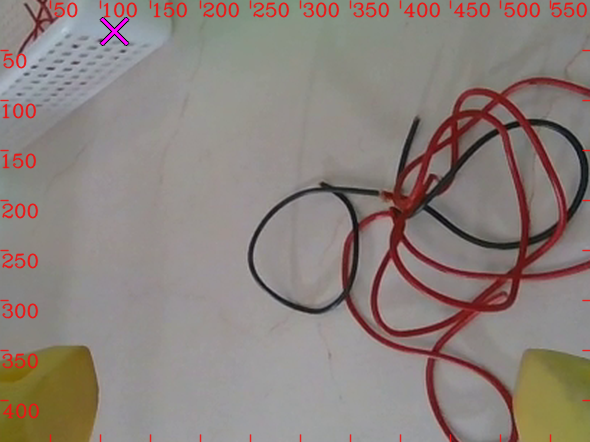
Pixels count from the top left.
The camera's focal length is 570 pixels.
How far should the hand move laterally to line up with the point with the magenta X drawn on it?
12.8cm left
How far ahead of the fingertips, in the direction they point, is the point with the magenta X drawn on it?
31.3cm
